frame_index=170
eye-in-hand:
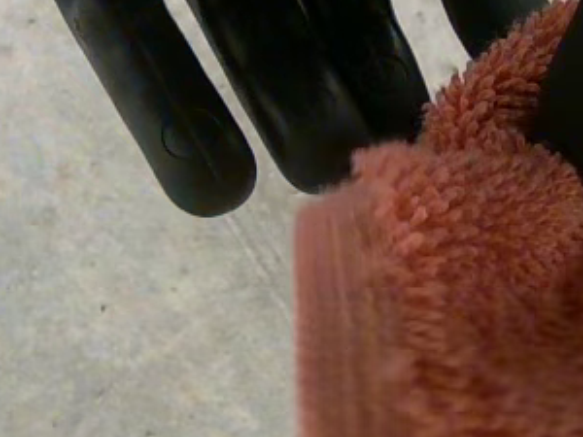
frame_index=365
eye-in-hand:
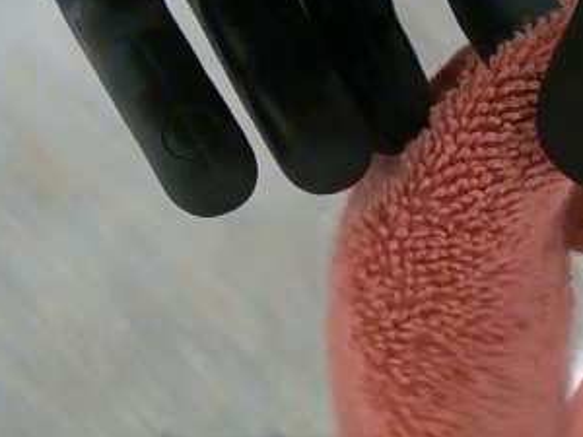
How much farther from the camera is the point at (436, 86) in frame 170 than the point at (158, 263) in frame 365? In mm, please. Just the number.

129

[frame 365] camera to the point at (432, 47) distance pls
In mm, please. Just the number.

614

